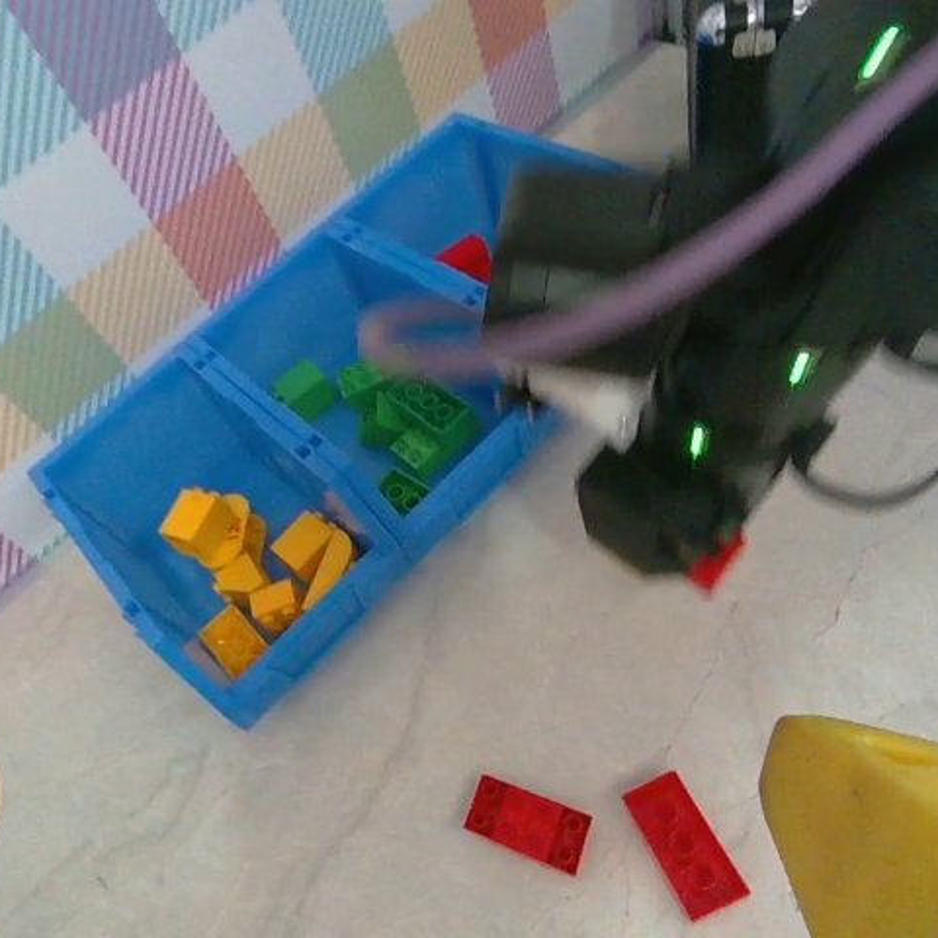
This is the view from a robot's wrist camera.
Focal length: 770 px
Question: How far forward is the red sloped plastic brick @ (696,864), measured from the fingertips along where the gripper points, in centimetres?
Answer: 18.5 centimetres

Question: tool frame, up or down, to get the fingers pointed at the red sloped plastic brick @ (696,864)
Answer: down

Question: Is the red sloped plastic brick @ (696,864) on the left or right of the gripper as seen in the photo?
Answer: right

